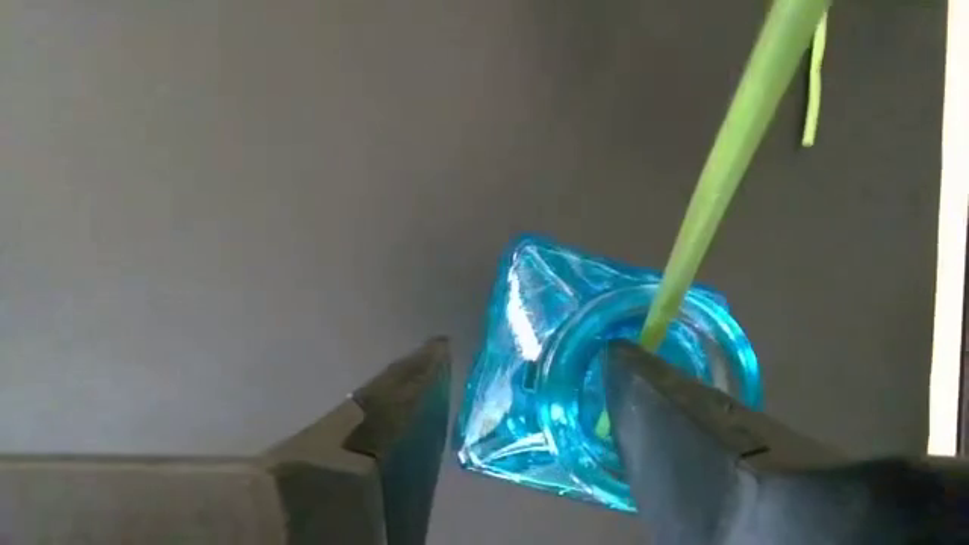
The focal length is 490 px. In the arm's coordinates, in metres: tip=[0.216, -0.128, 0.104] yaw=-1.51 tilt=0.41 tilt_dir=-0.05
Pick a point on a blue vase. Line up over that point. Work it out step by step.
Blue vase: at (570, 297)
Where the gripper would land: (528, 358)
Offset right in the picture: about 0.011 m
Offset up in the picture: about 0.014 m
Picture right, in the arm's axes = (cos(yaw), sin(yaw)) = (cos(-1.51), sin(-1.51)) = (0.061, -0.998)
Picture up, in the arm's axes = (-sin(yaw), cos(yaw)) = (0.998, 0.061)
Move = offset right * picture right + offset up * picture up = 0.011 * (0.061, -0.998) + 0.014 * (0.998, 0.061) = (0.015, -0.010) m
Target = tip + move = (0.216, -0.128) + (0.015, -0.010) = (0.231, -0.138) m
Distance to move = sqrt(0.015^2 + (-0.010)^2) = 0.018 m
Already lined up (within 0.02 m)? 0.018 < 0.02, so yes
